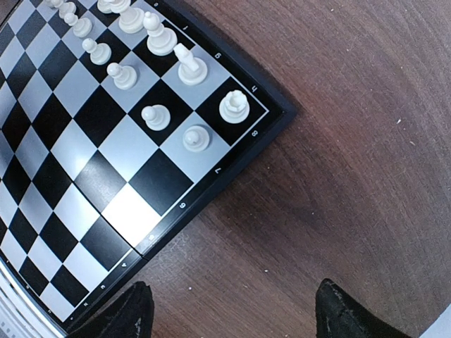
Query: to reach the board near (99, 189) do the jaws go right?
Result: no
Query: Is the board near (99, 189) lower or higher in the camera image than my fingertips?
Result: higher
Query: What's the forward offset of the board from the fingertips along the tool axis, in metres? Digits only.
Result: 0.065
